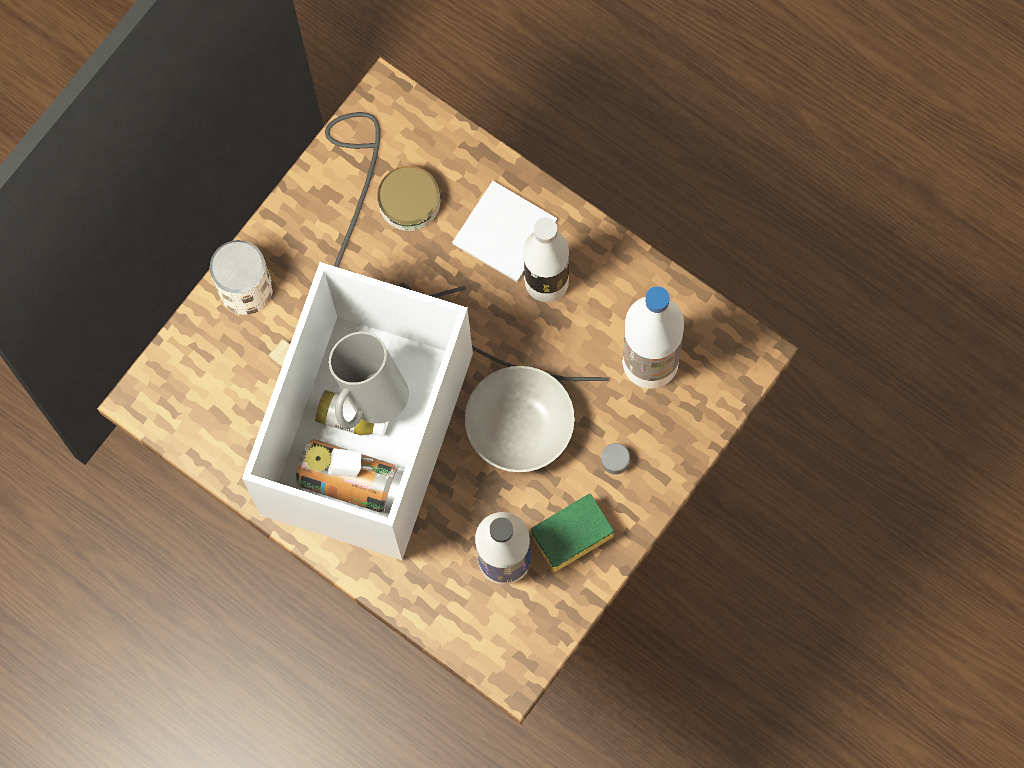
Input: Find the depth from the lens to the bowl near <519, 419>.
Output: 3.77 meters.
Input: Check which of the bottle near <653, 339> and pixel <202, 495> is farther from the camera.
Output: The farther one is pixel <202, 495>.
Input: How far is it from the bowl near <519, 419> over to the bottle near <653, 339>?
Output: That's roughly 0.27 meters.
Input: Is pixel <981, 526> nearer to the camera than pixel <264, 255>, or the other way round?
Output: Pixel <264, 255>, by the look of it.
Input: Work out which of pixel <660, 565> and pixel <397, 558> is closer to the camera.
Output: Pixel <397, 558> sits closer.
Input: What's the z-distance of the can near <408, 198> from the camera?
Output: Looks like 3.82 meters.
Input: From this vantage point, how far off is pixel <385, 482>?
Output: 3.68 meters.
